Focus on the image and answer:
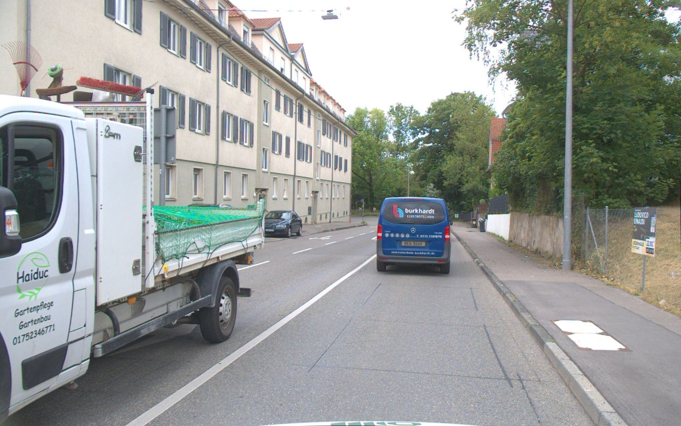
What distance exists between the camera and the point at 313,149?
51.4 metres

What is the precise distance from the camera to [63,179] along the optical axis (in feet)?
12.5

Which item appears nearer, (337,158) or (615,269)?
(615,269)

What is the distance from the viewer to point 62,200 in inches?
144

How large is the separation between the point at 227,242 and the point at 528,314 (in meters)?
4.43

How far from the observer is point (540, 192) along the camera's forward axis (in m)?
20.3

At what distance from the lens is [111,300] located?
423cm

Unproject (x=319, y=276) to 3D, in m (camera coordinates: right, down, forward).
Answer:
(-0.62, 1.47, 13.16)

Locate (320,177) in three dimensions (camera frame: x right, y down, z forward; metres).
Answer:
(-2.45, -2.94, 54.78)

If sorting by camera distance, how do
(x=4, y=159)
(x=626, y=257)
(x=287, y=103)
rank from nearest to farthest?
1. (x=4, y=159)
2. (x=626, y=257)
3. (x=287, y=103)

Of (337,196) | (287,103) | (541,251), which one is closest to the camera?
(541,251)

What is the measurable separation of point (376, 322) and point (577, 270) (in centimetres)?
889

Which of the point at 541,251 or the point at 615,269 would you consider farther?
the point at 541,251

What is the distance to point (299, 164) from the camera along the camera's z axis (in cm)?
4624

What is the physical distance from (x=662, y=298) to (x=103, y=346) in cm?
925

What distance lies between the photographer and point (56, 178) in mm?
3989

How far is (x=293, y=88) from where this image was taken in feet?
136

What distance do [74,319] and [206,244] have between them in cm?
217

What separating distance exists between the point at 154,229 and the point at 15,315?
1595 mm

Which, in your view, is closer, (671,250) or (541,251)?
(671,250)

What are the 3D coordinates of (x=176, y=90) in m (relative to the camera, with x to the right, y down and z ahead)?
(-7.24, -4.82, 24.38)

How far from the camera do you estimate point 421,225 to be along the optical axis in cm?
1350

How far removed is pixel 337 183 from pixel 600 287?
177 feet
